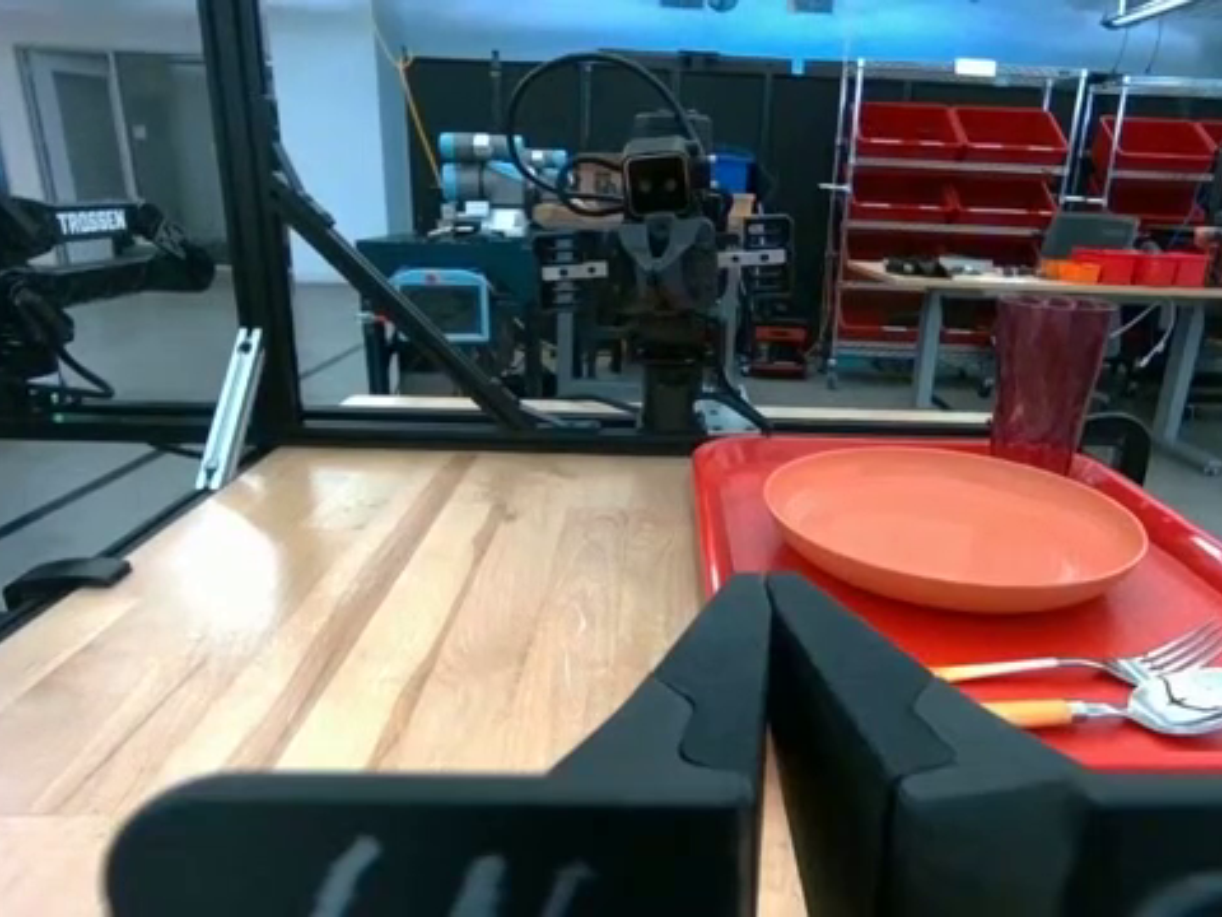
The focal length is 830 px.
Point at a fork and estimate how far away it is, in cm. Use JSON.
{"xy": [1202, 645], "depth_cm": 44.9}
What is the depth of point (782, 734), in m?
0.09
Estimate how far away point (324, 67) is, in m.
4.44
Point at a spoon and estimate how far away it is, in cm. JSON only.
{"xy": [1192, 701], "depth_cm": 37.8}
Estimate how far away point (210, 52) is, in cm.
62.7
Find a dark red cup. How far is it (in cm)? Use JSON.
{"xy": [1050, 327], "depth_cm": 62.7}
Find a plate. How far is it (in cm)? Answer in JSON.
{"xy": [955, 531], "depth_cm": 58.7}
